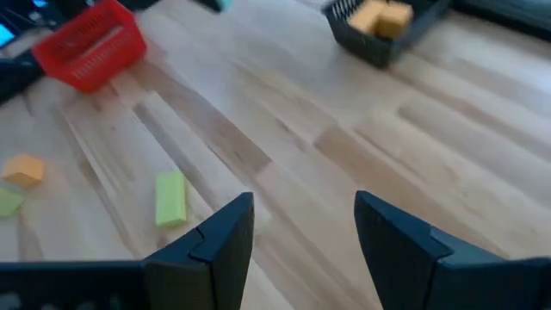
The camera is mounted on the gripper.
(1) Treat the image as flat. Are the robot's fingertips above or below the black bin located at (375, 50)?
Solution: below
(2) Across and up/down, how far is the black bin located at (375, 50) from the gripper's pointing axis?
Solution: 10.4 centimetres to the right, 5.8 centimetres up
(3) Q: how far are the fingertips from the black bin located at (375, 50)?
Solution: ~29.4 centimetres
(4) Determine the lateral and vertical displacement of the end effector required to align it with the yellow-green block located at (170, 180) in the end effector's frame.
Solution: 14.0 centimetres to the left, 8.4 centimetres down
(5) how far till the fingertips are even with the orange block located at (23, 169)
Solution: ~23.9 centimetres
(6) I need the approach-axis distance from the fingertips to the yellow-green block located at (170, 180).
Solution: ~19.7 centimetres
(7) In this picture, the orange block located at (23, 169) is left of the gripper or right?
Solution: left
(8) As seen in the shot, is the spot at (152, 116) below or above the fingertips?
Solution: above
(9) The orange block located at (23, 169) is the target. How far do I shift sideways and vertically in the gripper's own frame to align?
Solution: 35.3 centimetres to the left, 8.8 centimetres down
